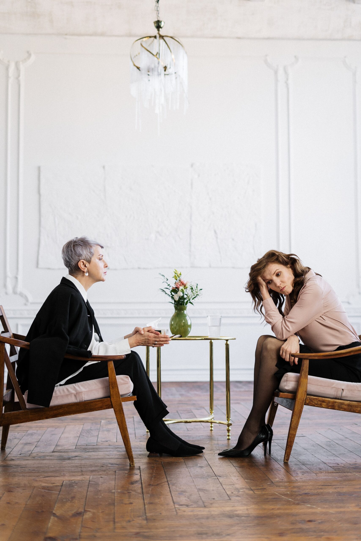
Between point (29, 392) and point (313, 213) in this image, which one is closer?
point (29, 392)

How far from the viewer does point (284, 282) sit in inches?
114

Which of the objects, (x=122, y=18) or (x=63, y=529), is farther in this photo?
(x=122, y=18)

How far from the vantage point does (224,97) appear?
19.7 ft

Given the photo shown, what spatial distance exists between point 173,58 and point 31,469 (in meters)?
2.98

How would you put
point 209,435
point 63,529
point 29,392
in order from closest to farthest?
1. point 63,529
2. point 29,392
3. point 209,435

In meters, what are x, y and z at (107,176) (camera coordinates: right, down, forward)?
(-0.88, -1.12, 5.84)

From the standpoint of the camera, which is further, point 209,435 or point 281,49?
point 281,49

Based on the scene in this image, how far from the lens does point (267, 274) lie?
9.55 feet

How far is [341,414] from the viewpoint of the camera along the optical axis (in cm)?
385

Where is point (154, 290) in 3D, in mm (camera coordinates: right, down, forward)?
(-303, 242, 5793)

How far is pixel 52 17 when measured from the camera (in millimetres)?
5750

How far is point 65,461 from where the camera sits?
2623 millimetres

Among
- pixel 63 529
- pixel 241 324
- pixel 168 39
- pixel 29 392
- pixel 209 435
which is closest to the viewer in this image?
pixel 63 529

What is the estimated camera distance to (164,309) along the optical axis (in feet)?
19.0

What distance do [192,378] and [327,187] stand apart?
2850 mm

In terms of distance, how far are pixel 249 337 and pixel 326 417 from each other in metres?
2.17

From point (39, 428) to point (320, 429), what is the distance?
1.94 m

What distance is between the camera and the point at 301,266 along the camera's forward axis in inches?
115

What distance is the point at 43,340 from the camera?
8.36ft

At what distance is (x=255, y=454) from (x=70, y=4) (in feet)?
17.4

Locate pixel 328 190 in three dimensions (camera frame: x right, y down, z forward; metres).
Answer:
(1.83, -0.99, 6.04)

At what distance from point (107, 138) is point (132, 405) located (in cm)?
326
